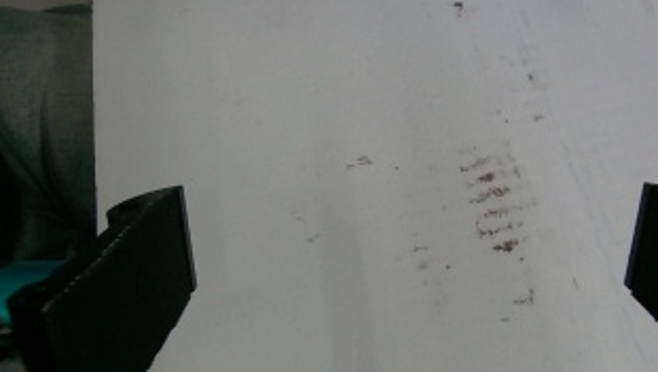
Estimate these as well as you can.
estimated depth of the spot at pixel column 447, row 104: 0.31 metres
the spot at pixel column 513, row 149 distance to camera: 0.30 metres
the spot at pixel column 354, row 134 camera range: 0.30 metres
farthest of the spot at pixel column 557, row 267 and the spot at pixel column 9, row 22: The spot at pixel column 9, row 22
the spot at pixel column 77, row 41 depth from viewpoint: 0.40 metres
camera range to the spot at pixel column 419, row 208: 0.29 metres
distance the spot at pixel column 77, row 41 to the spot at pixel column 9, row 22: 0.06 metres
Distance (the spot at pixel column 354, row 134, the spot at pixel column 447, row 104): 0.07 metres
